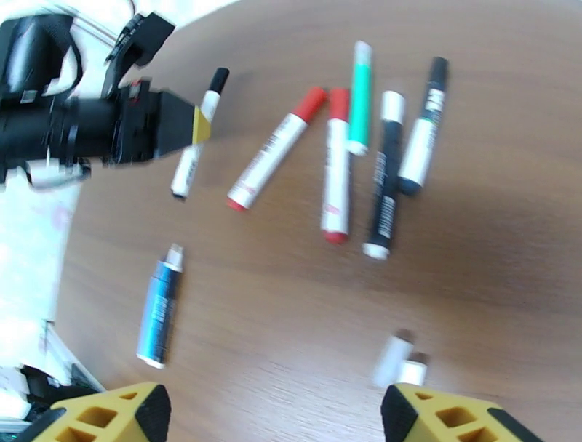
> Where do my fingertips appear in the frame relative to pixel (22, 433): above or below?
above
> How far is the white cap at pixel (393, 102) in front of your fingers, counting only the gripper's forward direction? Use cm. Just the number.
20.1
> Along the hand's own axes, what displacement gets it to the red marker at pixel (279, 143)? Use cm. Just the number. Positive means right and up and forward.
(-0.5, 4.2, 22.9)
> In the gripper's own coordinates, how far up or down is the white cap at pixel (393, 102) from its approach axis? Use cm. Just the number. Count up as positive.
8.8
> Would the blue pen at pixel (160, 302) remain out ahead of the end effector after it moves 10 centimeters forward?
yes
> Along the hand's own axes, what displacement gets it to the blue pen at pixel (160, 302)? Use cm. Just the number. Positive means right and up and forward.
(-13.6, -11.5, 19.1)
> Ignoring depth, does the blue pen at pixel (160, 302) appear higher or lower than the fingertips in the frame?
higher
